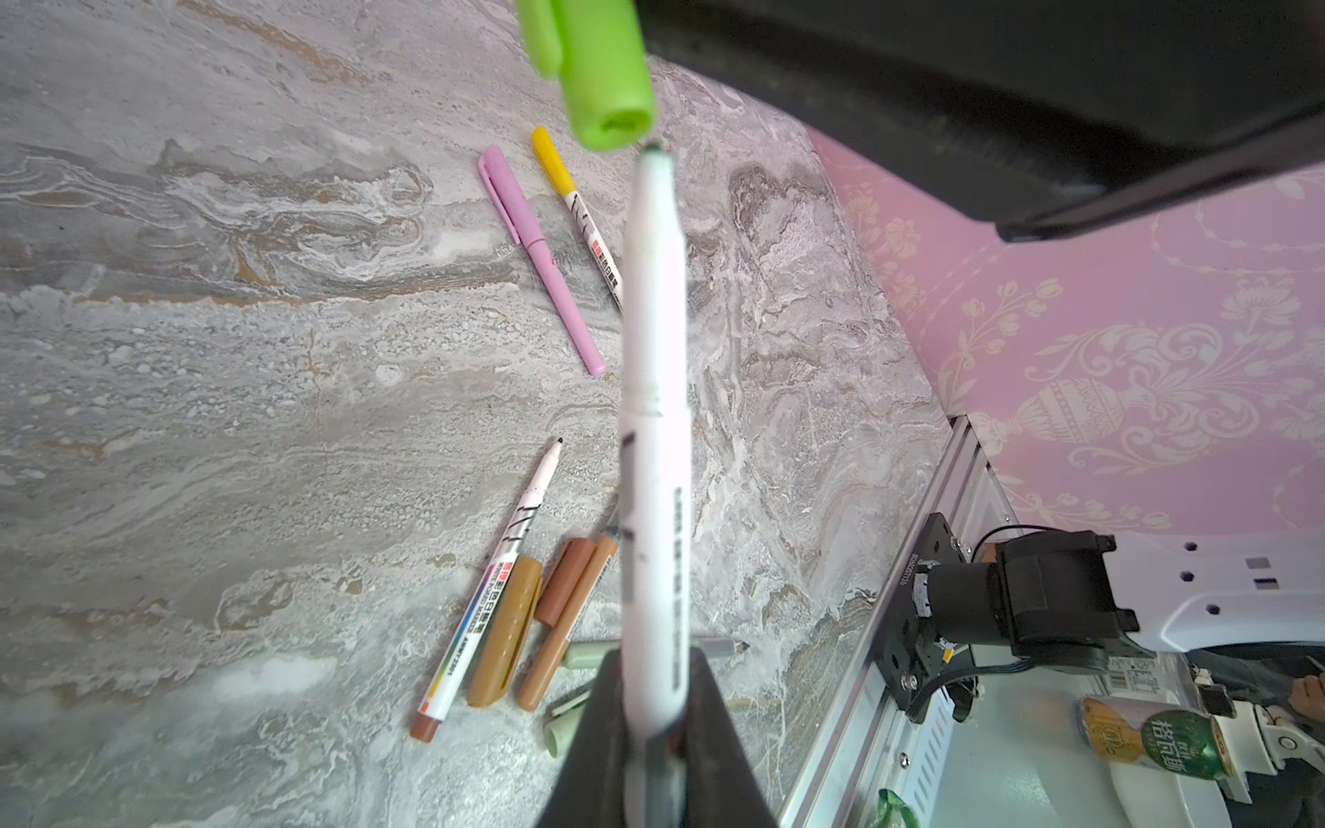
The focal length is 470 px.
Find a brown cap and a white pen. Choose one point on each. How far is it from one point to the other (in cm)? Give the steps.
Brown cap: pixel (425, 726), depth ≈ 17.8 cm
White pen: pixel (655, 409), depth ≈ 6.5 cm
Gap in the image plane ≈ 14.5 cm
Depth gap = 17.8 - 6.5 = 11.3 cm
Distance = sqrt(gap in the image plane^2 + depth gap^2) = sqrt(14.5^2 + 11.3^2) = 18.4 cm
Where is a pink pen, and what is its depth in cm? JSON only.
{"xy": [499, 179], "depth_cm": 26.9}
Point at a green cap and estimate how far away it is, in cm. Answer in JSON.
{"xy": [582, 36], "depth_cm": 5.4}
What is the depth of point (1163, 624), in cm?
28.8
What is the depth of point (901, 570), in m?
0.436
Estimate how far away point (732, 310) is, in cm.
38.7
